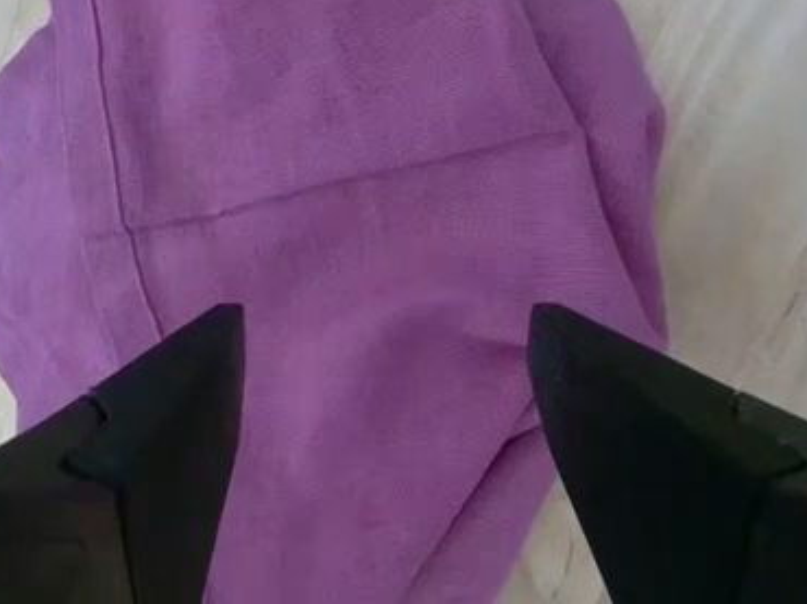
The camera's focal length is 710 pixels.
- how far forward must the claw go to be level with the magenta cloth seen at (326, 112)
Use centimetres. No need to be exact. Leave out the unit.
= 6
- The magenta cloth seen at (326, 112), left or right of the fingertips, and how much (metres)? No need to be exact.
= 0.01 left
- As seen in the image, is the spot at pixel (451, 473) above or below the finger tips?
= below
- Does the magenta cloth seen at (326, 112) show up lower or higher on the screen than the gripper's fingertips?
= higher
